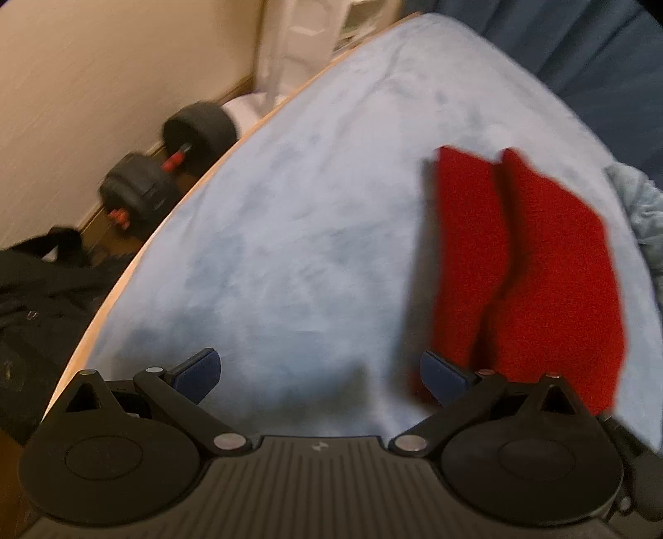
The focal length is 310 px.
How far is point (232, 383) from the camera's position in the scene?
16.5 cm

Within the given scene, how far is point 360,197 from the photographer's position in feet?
0.836

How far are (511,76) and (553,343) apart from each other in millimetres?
926

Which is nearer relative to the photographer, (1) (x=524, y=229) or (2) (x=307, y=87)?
(1) (x=524, y=229)

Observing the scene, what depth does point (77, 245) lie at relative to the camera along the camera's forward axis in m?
0.459

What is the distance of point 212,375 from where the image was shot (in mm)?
125

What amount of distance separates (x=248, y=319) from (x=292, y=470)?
0.455 ft

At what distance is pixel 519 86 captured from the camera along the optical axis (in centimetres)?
64.6

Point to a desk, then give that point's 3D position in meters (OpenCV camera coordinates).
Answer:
[290, 207], at (-0.027, -0.052, 0.230)

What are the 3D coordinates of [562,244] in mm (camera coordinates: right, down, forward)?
(203, -28, 206)

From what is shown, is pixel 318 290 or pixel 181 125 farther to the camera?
pixel 181 125

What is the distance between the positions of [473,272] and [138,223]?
24.13 inches

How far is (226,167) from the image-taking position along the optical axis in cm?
23.2

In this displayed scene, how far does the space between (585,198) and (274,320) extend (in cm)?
67.2

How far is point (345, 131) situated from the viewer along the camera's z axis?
29.2 cm

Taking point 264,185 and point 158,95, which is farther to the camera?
point 158,95

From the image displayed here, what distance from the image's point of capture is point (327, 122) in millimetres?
292

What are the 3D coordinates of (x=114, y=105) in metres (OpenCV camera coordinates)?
(-0.431, -0.347, 0.447)
